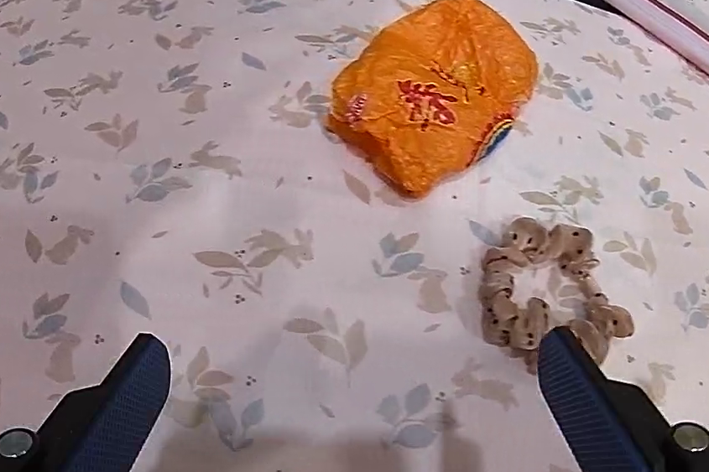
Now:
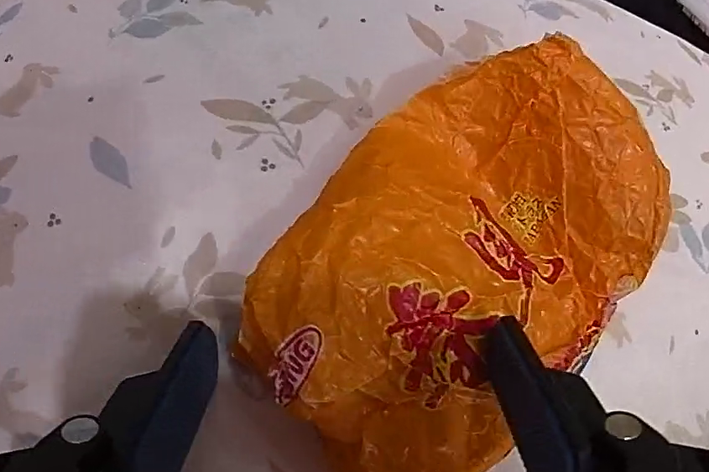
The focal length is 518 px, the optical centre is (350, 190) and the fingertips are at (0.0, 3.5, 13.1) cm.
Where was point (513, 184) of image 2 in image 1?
[453, 56]
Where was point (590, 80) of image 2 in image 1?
[481, 8]
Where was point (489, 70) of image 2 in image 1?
[433, 7]
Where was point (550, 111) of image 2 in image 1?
[465, 23]
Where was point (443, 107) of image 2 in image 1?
[413, 24]
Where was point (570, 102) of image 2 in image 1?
[474, 18]
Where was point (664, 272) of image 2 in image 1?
[550, 105]
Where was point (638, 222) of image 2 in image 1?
[520, 70]
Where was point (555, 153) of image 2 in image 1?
[472, 41]
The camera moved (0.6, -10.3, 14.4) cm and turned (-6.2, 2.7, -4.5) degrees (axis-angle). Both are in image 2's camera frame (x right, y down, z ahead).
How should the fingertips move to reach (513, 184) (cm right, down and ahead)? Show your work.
Match in image 1: (453, 56)
Lens distortion: small
Without the rotation = (453, 56) rotated by (6.2, -2.7, 4.5) degrees = (444, 4)
Shift in y = 4 - 184 = -180 px
Pixels from centre = 4 - 190 = -186 px
Depth = (focal length * move down - pixels from centre * move ahead) / shift = (518 * (-10.3) - (-186) * 14.4) / (-180) = (-5335.4 - (-2678.4)) / (-180) = -2657 / (-180) = 14.8 cm
Right of the camera = (x - centre x) * depth / focal length = (513 - 350) * 14.8 / 518 = 4.7 cm
Down from the camera = (y - centre y) * depth / focal length = (184 - 190) * 14.8 / 518 = -0.2 cm
Offset = (right, down, depth) - fingertips = (4.7, -0.2, 14.8) - (0.0, 3.5, 13.1) = (4.7, -3.7, 1.7) cm
Would the fingertips close on that exact spot? no
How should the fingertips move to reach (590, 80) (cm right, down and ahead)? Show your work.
Match in image 1: (481, 8)
Lens distortion: too large to triangulate
Estimated depth ≈ 14.1 cm
Right of the camera ≈ 7.2 cm
Down from the camera ≈ -3.3 cm
Offset = (right, down, depth) - fingertips = (7.2, -3.3, 14.1) - (0.0, 3.5, 13.1) = (7.2, -6.8, 1.0) cm
Would the fingertips close on that exact spot? no
